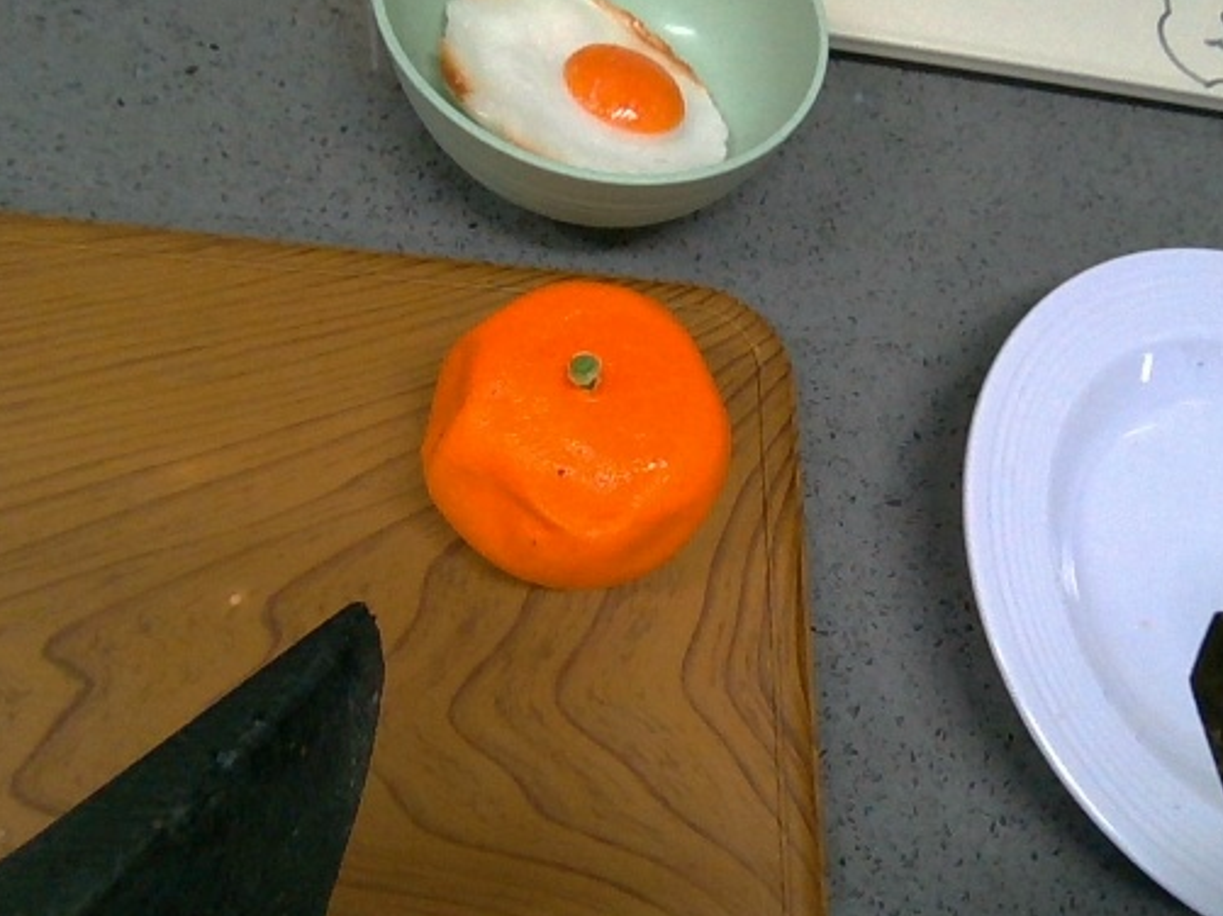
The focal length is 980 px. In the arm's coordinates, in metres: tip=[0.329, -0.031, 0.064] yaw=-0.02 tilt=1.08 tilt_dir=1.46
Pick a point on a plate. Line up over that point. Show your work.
Plate: at (1212, 434)
Spot straight below the gripper: (610, 876)
Gap right in the image ≈ 0.191 m
Gap up in the image ≈ 0.143 m
Image right, in the arm's axes = (cos(yaw), sin(yaw)) = (cos(-0.02), sin(-0.02)) = (1.000, -0.020)
Image up, in the arm's axes = (-sin(yaw), cos(yaw)) = (0.020, 1.000)
Move = gap right × image right + gap up × image up = 0.191 × (1.000, -0.020) + 0.143 × (0.020, 1.000) = (0.194, 0.139) m
Goal = tip + move = (0.329, -0.031) + (0.194, 0.139) = (0.523, 0.108) m
Length of the move = √(0.194² + 0.139²) = 0.239 m
Already lined up (within 0.02 m)? 0.239 ≥ 0.02, so no
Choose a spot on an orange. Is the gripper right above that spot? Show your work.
Orange: at (578, 439)
Spot straight below the gripper: (610, 876)
Gap right in the image ≈ -0.020 m
Gap up in the image ≈ 0.079 m
Image right, in the arm's axes = (cos(yaw), sin(yaw)) = (cos(-0.02), sin(-0.02)) = (1.000, -0.020)
Image up, in the arm's axes = (-sin(yaw), cos(yaw)) = (0.020, 1.000)
Move = gap right × image right + gap up × image up = -0.020 × (1.000, -0.020) + 0.079 × (0.020, 1.000) = (-0.018, 0.079) m
Goal = tip + move = (0.329, -0.031) + (-0.018, 0.079) = (0.311, 0.048) m
Length of the move = √((-0.018)² + 0.079²) = 0.081 m
Lined up (within 0.02 m)? 0.081 ≥ 0.02, so no
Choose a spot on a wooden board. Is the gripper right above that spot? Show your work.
Wooden board: at (166, 427)
Spot straight below the gripper: (610, 876)
Gap right in the image ≈ -0.122 m
Gap up in the image ≈ 0.100 m
Image right, in the arm's axes = (cos(yaw), sin(yaw)) = (cos(-0.02), sin(-0.02)) = (1.000, -0.020)
Image up, in the arm's axes = (-sin(yaw), cos(yaw)) = (0.020, 1.000)
Move = gap right × image right + gap up × image up = -0.122 × (1.000, -0.020) + 0.100 × (0.020, 1.000) = (-0.120, 0.102) m
Goal = tip + move = (0.329, -0.031) + (-0.120, 0.102) = (0.209, 0.071) m
Length of the move = √((-0.120)² + 0.102²) = 0.157 m
Lined up (within 0.02 m)? 0.157 ≥ 0.02, so no
